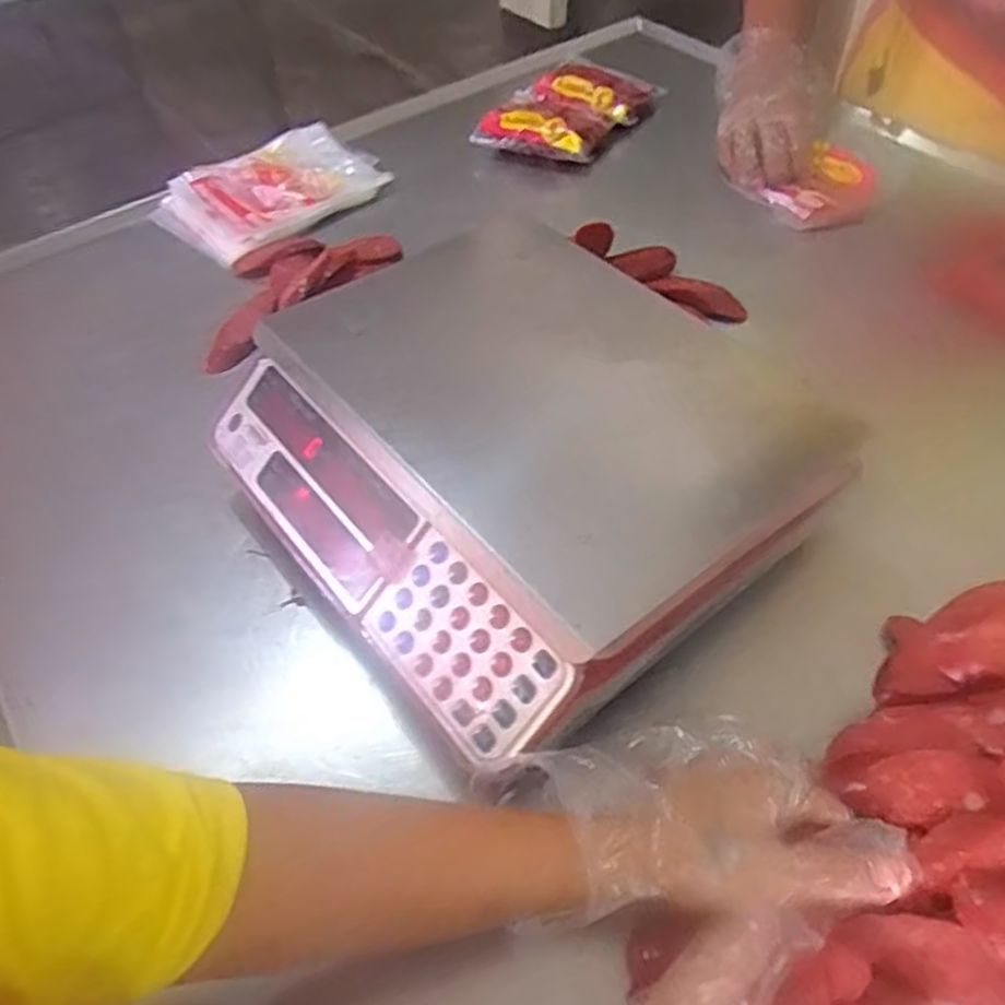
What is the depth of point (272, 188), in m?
0.85
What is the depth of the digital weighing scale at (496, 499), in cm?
52.5
